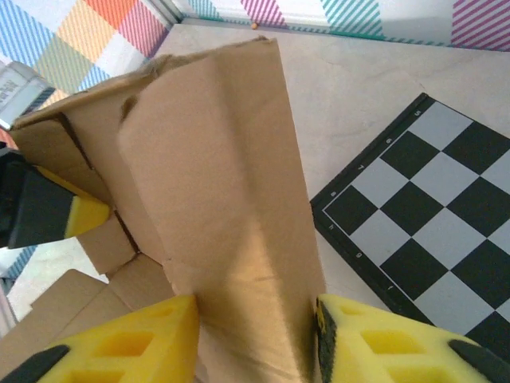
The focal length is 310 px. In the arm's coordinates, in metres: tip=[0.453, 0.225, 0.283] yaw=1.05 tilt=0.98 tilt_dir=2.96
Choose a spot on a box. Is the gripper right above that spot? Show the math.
Box: pixel (214, 159)
Spot straight below the gripper: (256, 310)
Gap right in the image ≈ 0.011 m (as if seen from straight overhead; perspective puts the point's pixel left of the landing spot)
Gap up in the image ≈ 0.026 m
Image right, in the arm's axes = (cos(yaw), sin(yaw)) = (cos(1.05), sin(1.05)) = (0.498, 0.867)
Image up, in the arm's axes = (-sin(yaw), cos(yaw)) = (-0.867, 0.498)
Move = gap right × image right + gap up × image up = 0.011 × (0.498, 0.867) + 0.026 × (-0.867, 0.498) = (-0.017, 0.022) m
Goal = tip + move = (0.453, 0.225) + (-0.017, 0.022) = (0.436, 0.247) m
Distance to move = √((-0.017)² + 0.022²) = 0.028 m
Lined up (within 0.02 m)? 0.028 ≥ 0.02, so no
